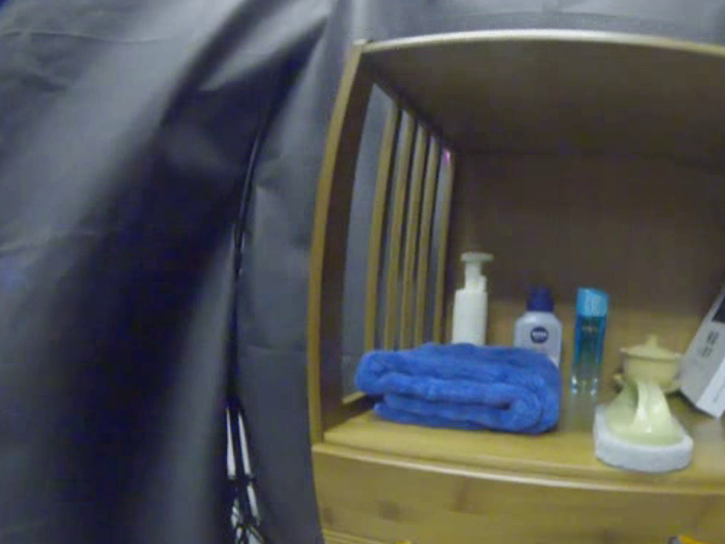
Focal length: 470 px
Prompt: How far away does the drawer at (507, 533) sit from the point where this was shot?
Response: 0.277 meters.

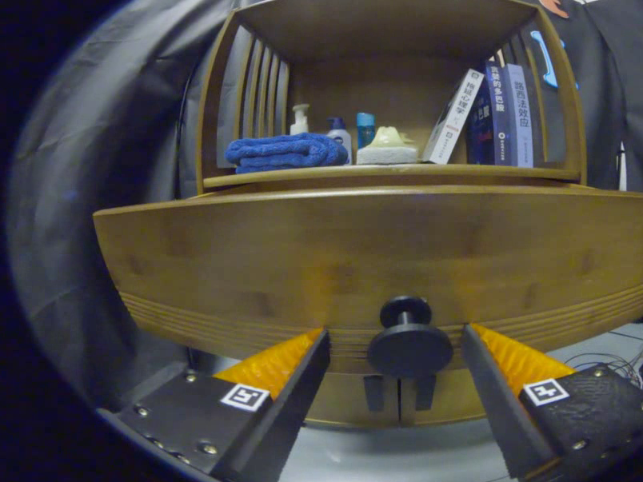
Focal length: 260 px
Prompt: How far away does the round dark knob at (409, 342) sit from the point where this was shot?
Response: 0.107 meters.

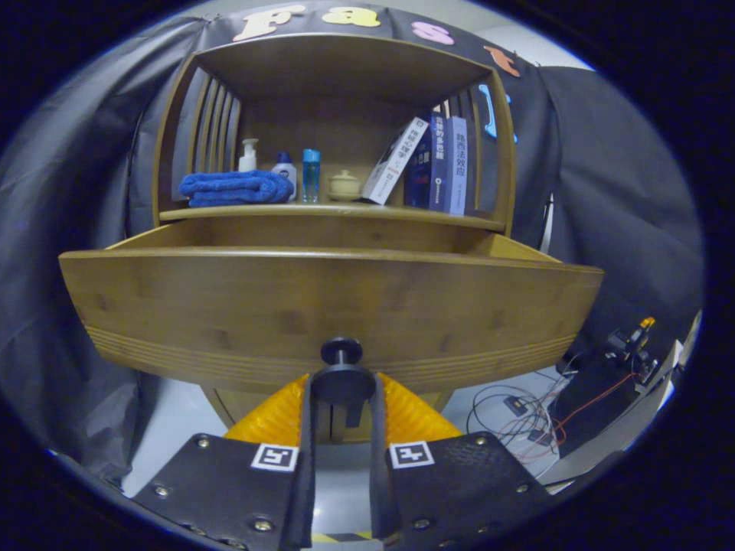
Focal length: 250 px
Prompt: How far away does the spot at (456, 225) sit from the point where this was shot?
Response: 0.352 meters.

